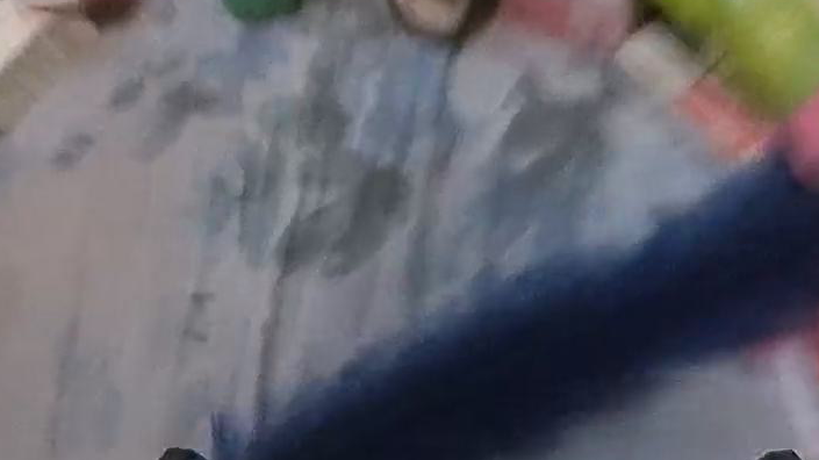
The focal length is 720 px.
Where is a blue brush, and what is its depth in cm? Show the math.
Pixel: (421, 415)
Edge pixels: (504, 284), (573, 419)
Span in pixels = √((573 − 504)² + (419 − 284)²) = 152 px
Real span ≈ 5.3 cm
Depth = focal length × real span / span in pixels = 720 × 5.3 / 152 = 25.1 cm
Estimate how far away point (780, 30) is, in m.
0.222
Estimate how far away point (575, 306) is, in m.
0.242
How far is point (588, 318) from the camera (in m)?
0.239
